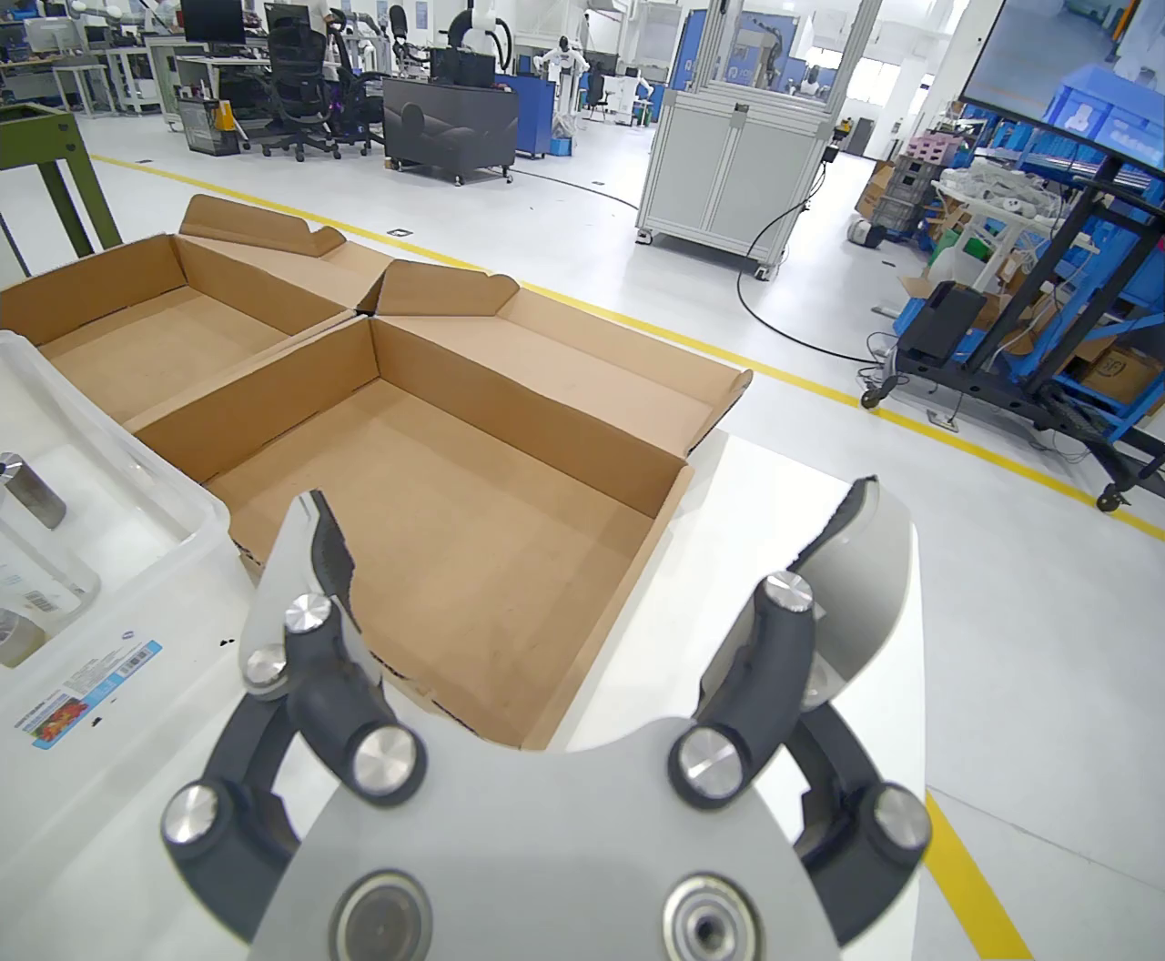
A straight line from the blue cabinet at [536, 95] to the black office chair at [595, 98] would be 387.9 centimeters long.
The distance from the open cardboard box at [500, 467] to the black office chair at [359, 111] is 460.0 centimeters.
